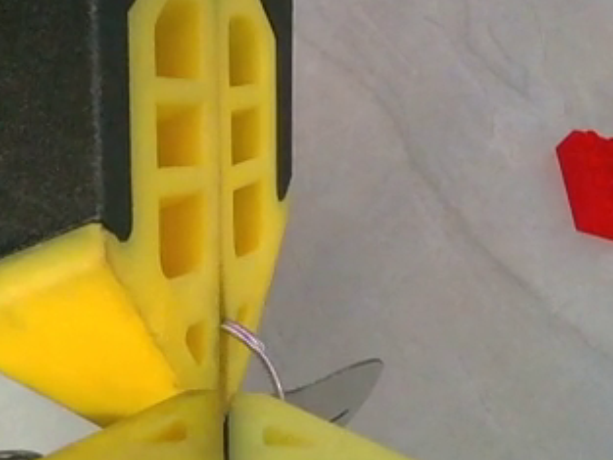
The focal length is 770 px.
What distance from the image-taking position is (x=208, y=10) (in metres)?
0.097

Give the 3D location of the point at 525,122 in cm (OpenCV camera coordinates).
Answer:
(13.7, -6.9, 49.9)

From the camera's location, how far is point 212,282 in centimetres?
10.2

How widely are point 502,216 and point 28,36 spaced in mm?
387

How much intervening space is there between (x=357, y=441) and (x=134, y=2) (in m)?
0.052

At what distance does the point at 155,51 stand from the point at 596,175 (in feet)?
1.360

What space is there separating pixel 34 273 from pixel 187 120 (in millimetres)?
27

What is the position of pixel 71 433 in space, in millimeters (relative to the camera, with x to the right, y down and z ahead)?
(-87, 75, 286)

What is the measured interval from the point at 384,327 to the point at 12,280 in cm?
29.5

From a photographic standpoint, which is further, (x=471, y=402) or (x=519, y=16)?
(x=519, y=16)

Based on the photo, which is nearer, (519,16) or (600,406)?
(600,406)

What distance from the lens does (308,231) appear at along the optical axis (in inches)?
15.04

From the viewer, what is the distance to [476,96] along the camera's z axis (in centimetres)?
49.4

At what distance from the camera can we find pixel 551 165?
1.588 ft

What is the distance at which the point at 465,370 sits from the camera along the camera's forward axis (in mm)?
374

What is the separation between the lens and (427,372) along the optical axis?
14.37 inches

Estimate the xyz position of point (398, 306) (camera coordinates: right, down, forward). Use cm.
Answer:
(4.3, 3.5, 37.9)

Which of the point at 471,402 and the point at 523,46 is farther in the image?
the point at 523,46

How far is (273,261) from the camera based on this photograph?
0.121 meters

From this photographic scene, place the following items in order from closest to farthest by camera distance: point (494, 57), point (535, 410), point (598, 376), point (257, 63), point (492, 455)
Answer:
point (257, 63) < point (492, 455) < point (535, 410) < point (598, 376) < point (494, 57)

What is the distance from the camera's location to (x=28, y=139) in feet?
0.268

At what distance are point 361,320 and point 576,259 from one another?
5.84 inches

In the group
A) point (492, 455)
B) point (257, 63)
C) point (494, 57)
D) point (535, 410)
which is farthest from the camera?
point (494, 57)
